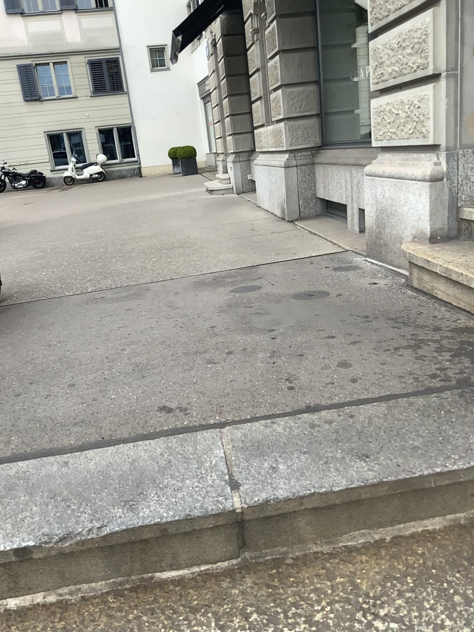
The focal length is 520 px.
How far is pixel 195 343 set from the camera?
2217 millimetres

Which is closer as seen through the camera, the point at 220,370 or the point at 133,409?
the point at 133,409

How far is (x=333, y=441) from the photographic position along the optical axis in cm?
132

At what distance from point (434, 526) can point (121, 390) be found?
106 cm

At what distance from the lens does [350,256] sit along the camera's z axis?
3688mm

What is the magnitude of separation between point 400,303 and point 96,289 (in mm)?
2173

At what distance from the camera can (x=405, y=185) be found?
285cm

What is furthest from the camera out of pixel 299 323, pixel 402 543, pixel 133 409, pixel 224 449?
pixel 299 323

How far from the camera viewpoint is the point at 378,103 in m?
3.10

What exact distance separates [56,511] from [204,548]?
1.13 ft

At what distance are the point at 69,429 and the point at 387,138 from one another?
7.82ft

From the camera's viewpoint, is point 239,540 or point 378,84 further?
point 378,84

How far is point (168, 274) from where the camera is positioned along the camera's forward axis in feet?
12.7

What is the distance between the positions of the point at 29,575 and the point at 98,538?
0.61ft

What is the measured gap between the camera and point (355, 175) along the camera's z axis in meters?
4.18

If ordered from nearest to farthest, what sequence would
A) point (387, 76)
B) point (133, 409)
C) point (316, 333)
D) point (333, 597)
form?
point (333, 597) < point (133, 409) < point (316, 333) < point (387, 76)

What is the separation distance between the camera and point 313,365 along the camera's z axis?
1.82 meters

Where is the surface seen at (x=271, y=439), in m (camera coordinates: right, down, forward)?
(0.09, 0.34, 1.36)

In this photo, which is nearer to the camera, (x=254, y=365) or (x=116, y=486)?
(x=116, y=486)

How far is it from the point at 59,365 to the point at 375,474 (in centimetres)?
141

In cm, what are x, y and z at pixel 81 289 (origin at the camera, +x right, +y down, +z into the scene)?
(-112, -15, 379)

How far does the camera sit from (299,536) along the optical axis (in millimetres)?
1211

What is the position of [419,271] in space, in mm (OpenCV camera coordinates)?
(906, -185, 2584)
